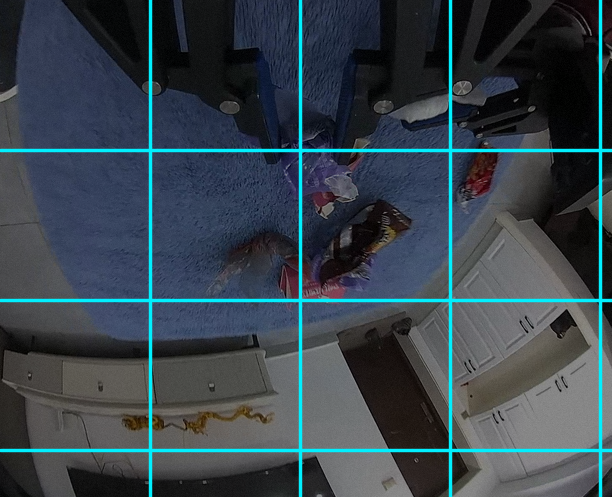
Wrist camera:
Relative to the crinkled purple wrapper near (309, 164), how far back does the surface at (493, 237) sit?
Close to 153.2 centimeters.
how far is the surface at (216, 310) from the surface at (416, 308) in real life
Around 237.1 centimeters.
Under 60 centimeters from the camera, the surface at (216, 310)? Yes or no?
yes
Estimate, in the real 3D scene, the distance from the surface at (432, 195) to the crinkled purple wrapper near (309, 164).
About 23.7 centimeters, straight-line.
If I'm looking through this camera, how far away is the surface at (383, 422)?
Around 188.1 centimeters.
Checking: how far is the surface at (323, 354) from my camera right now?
Roughly 170.7 centimeters.
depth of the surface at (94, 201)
Maybe 14.2 centimeters.
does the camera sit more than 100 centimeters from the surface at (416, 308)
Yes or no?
yes
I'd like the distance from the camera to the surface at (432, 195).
Depth: 28.4 centimeters.
